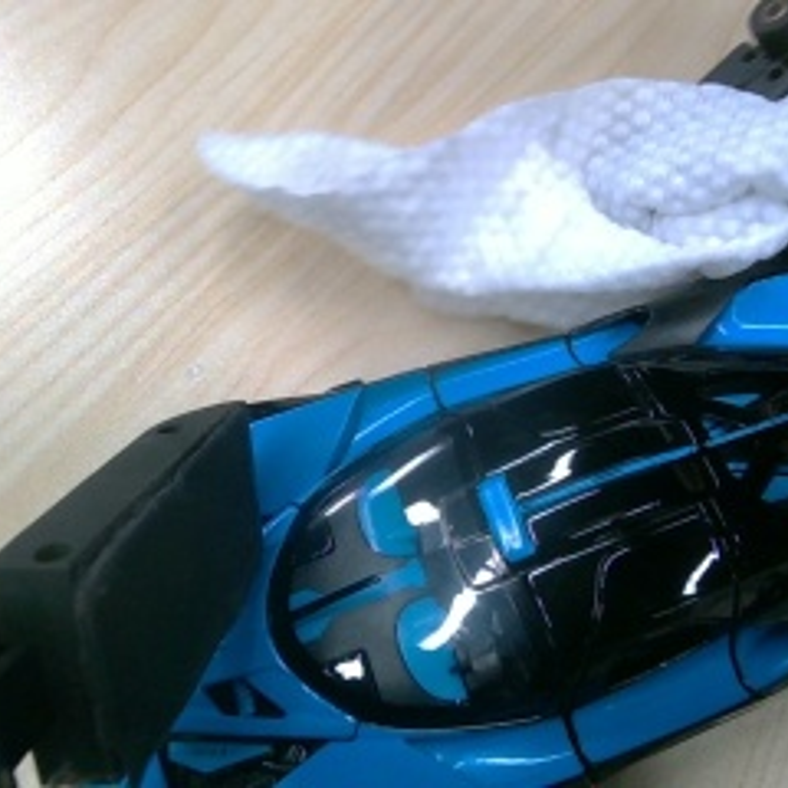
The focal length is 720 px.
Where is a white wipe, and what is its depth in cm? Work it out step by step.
Pixel: (622, 188)
Edge pixels: (645, 83), (672, 284)
Size in the image = sqrt((672 - 645)^2 + (284 - 83)^2) = 203 px
True size ≈ 3.7 cm
Distance from the camera = focal length * true size / size in the image = 720 * 3.7 / 203 = 13.1 cm
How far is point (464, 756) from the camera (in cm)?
8.5
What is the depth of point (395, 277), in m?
0.15
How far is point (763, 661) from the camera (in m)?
0.09
